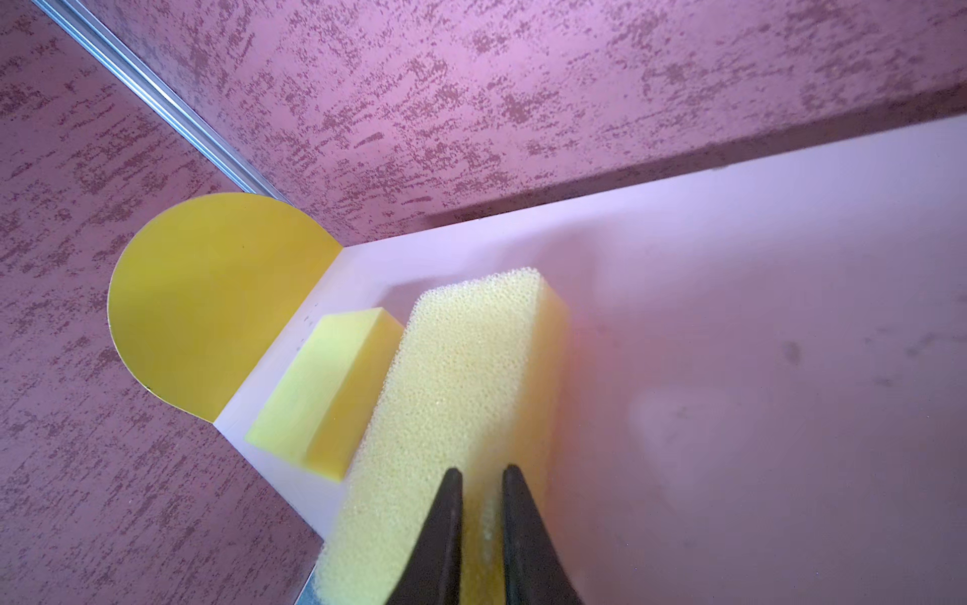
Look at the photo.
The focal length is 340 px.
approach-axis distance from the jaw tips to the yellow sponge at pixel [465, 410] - 26 millimetres.
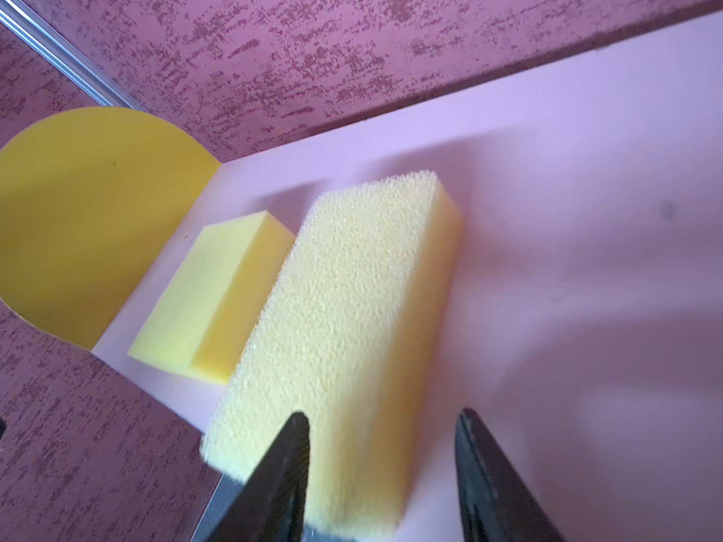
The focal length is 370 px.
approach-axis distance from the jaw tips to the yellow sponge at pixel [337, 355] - 26 millimetres.
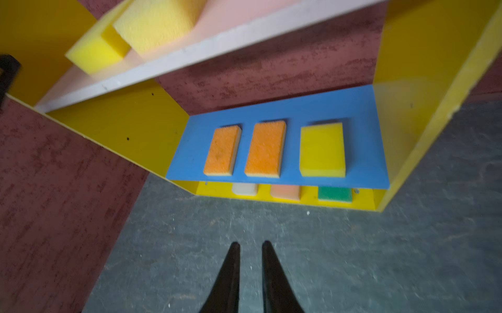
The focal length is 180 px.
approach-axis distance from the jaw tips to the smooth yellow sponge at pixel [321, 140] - 218 millimetres.
